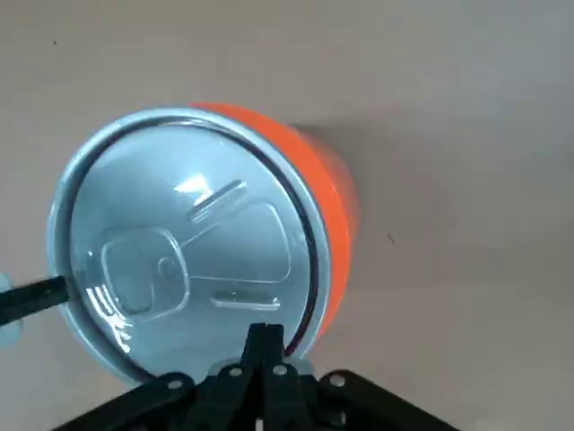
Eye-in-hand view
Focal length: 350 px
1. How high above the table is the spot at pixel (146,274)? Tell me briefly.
It's 213mm up.
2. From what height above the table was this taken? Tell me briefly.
The camera is at 367mm.
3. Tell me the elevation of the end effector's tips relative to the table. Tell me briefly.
The drop is 227mm.
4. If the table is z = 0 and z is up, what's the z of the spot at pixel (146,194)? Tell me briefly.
Its height is 212mm.
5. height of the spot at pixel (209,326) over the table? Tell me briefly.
It's 213mm up.
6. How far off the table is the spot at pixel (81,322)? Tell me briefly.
Its height is 215mm.
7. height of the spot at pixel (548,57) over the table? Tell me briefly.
Its height is 0mm.
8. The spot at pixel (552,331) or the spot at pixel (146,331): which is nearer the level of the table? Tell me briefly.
It's the spot at pixel (552,331).
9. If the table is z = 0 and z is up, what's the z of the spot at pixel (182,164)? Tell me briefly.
It's 212mm up.
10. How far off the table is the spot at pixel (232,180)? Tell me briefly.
Its height is 212mm.
